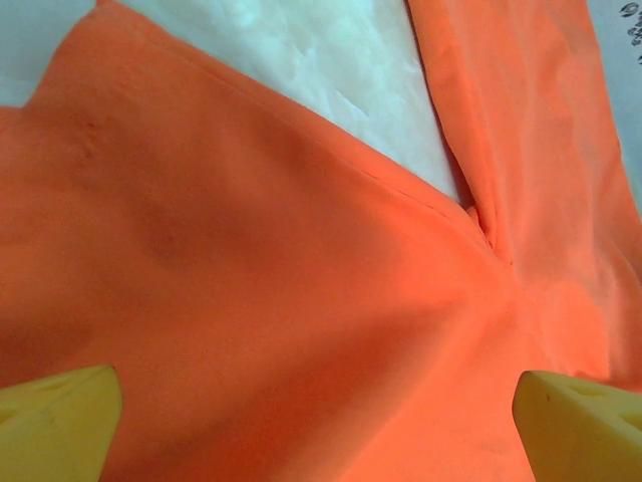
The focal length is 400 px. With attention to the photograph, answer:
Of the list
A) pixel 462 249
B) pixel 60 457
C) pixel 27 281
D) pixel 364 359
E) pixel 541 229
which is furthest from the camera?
pixel 541 229

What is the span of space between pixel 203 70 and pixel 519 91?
0.811 ft

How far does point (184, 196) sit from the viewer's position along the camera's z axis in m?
0.13

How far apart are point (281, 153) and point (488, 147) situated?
0.459 ft

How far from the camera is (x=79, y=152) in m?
0.12

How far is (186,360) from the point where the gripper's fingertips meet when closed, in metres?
0.05

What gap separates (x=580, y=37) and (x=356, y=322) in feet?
1.24

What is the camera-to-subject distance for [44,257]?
10.8 centimetres

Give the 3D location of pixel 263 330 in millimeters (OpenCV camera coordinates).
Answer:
(-18, 31, 141)

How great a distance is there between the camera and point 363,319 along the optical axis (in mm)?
168

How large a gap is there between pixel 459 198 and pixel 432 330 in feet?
0.30

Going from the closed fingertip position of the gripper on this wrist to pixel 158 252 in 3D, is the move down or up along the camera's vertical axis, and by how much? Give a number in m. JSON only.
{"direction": "up", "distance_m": 0.032}

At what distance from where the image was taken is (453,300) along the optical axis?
20.1 centimetres

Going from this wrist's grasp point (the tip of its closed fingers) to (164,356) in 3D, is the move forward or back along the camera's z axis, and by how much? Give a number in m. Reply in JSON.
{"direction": "forward", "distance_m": 0.027}

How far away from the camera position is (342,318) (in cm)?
16.2

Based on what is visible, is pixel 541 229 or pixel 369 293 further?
pixel 541 229

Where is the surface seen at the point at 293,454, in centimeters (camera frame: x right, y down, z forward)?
(-0.7, 7.3, 13.6)

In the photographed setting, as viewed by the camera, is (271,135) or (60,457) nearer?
(60,457)

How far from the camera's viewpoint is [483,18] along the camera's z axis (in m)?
0.27

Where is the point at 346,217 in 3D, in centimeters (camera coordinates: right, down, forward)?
(1.4, -1.1, 16.6)

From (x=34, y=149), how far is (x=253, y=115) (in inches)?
2.87

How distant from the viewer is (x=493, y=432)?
0.711 ft

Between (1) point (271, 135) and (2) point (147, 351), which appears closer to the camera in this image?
(2) point (147, 351)

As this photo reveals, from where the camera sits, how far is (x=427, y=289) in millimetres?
191

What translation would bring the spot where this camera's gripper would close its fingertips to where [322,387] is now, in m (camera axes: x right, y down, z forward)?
(0.002, 0.020, 0.056)

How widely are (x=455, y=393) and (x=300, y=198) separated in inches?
5.18

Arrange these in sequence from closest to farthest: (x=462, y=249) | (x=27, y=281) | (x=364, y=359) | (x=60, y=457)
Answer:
(x=60, y=457) → (x=27, y=281) → (x=364, y=359) → (x=462, y=249)
